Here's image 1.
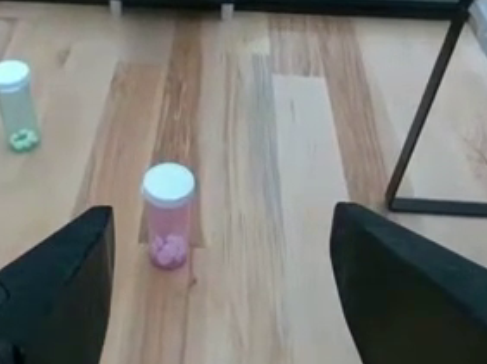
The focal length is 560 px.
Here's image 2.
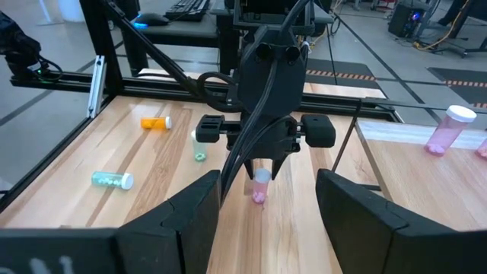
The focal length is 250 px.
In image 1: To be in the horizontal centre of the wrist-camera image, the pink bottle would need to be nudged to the right.
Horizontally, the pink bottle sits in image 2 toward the right.
